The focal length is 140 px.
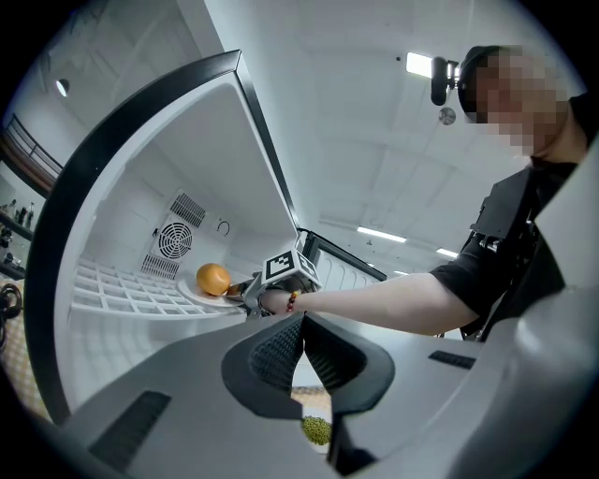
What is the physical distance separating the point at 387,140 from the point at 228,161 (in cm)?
283.2

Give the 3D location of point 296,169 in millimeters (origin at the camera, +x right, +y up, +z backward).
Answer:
(-76, 1192, -2220)

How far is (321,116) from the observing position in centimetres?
194.2

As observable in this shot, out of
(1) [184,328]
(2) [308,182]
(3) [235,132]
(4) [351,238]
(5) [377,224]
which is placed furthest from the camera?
(4) [351,238]

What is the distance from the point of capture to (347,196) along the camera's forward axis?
3389 millimetres

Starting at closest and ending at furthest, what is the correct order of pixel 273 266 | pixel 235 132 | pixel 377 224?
pixel 235 132, pixel 273 266, pixel 377 224

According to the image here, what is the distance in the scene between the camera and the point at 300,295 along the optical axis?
215 mm

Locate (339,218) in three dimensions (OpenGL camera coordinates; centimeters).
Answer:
(118.0, 68.3, -421.1)

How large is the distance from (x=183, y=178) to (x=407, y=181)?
3377mm

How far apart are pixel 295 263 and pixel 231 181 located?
18.7cm

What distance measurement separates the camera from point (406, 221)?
3.199m

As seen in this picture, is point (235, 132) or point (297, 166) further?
point (297, 166)

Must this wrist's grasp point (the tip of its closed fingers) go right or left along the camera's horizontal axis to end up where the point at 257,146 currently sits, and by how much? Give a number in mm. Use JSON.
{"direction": "left", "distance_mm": 63}

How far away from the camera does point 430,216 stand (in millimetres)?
2712

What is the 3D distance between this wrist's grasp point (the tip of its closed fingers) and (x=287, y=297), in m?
0.112

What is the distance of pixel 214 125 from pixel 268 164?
8.7cm

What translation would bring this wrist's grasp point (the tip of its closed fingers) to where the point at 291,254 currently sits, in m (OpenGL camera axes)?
(-0.024, 0.030, -0.137)

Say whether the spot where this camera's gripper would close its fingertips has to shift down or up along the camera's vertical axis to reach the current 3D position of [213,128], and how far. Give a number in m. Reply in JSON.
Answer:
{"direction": "up", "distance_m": 0.192}

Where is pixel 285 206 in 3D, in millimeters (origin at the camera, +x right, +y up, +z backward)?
(-30, 70, -281)

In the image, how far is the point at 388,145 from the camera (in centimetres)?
195.4

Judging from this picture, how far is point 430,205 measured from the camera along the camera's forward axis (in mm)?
2461

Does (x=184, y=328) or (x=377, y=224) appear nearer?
(x=184, y=328)

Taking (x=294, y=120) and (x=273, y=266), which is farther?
(x=294, y=120)

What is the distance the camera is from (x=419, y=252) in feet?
13.073

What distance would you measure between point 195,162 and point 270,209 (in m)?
0.171

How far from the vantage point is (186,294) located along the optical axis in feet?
0.715

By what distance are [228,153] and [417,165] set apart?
312.6 centimetres
